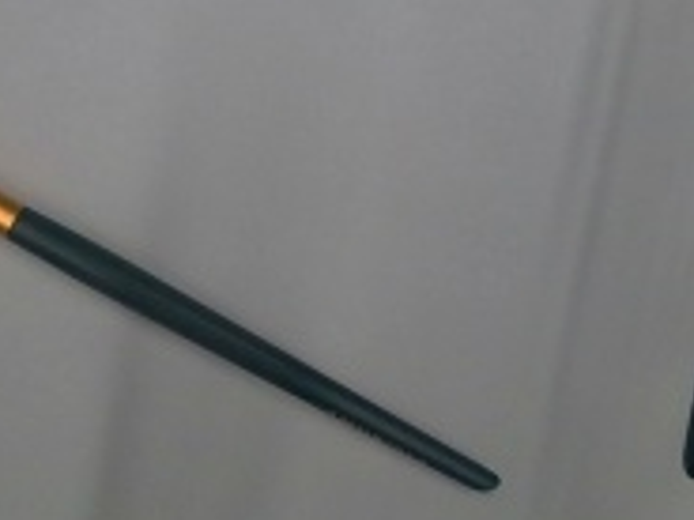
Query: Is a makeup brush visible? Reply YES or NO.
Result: YES
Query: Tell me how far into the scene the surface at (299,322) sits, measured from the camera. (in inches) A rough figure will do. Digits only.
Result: 7
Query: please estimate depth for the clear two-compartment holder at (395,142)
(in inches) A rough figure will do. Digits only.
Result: not in view
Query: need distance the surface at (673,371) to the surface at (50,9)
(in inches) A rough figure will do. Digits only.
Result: 6
